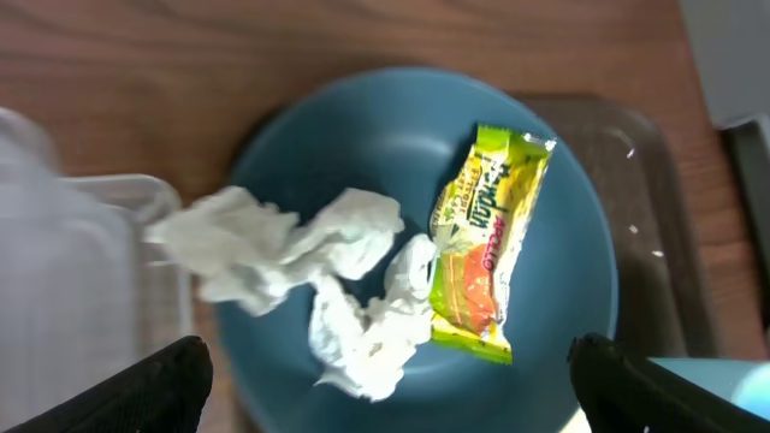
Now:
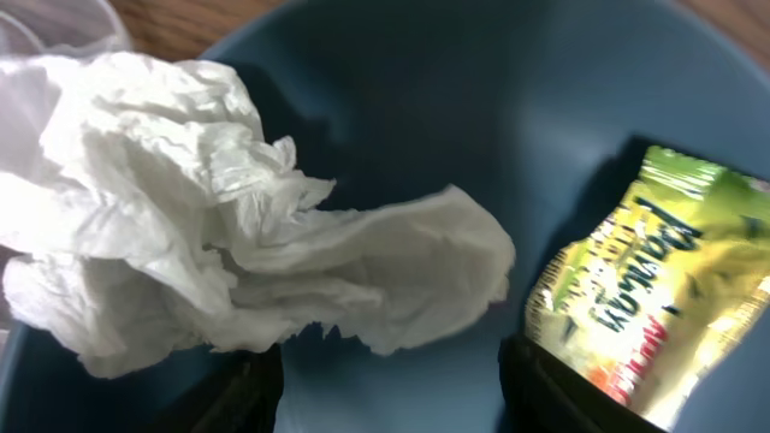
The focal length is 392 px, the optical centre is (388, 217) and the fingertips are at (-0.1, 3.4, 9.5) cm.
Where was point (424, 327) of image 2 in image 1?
[371, 257]
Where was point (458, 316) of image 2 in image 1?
[384, 246]
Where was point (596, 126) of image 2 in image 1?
[441, 130]
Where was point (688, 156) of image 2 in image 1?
[495, 128]
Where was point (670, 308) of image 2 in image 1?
[504, 209]
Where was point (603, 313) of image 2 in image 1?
[474, 219]
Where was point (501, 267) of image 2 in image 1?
[394, 215]
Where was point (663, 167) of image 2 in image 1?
[485, 136]
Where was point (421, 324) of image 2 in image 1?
[369, 256]
